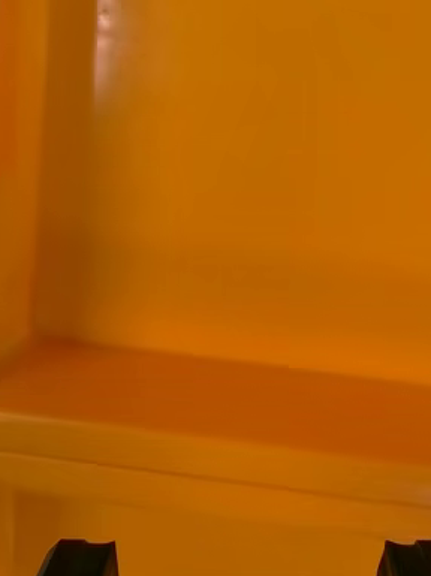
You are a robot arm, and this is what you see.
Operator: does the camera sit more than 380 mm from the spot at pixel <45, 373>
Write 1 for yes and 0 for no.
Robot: 0
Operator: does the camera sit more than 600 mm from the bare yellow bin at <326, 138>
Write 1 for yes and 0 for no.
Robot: 0
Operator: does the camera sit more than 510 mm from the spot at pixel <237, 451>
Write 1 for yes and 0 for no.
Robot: 0
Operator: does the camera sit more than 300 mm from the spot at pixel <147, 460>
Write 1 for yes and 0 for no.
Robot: 0
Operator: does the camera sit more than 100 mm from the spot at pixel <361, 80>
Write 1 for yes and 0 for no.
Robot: 1
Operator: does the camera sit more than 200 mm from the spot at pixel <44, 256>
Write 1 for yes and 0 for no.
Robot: 1
